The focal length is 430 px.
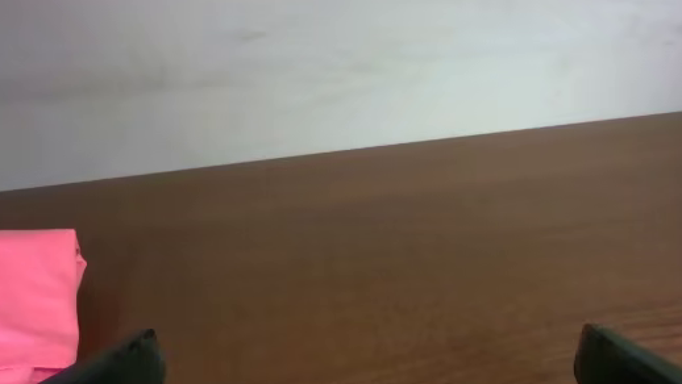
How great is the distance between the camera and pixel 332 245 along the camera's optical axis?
42.9cm

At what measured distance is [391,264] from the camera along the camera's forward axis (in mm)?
392

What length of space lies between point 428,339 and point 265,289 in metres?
0.149

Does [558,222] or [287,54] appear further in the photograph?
[287,54]

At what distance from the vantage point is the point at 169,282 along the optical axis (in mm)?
401

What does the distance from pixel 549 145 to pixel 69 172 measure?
668 mm

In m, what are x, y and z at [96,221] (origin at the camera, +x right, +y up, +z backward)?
(-0.280, -0.034, -0.511)

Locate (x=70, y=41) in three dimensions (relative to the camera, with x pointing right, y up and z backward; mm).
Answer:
(-321, 179, -532)

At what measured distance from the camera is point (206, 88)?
57.4 cm

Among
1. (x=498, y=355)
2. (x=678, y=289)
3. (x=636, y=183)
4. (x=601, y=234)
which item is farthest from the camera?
(x=636, y=183)

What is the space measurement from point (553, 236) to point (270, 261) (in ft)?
0.911

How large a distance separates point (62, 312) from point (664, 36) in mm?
810

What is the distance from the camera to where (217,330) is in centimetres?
34.0

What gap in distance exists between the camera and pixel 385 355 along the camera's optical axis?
11.87 inches

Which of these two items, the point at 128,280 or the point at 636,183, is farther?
the point at 636,183

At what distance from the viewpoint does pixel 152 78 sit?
0.561m

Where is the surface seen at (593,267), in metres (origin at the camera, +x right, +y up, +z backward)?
(0.223, -0.067, -0.360)

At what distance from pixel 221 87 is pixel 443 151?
31.3 centimetres

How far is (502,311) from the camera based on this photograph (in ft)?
1.070

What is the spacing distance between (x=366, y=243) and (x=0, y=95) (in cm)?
48.8

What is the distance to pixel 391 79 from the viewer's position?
594 millimetres

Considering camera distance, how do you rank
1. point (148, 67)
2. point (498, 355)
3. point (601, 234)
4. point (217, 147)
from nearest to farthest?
point (498, 355) → point (601, 234) → point (148, 67) → point (217, 147)

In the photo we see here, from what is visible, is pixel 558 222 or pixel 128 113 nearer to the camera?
pixel 558 222
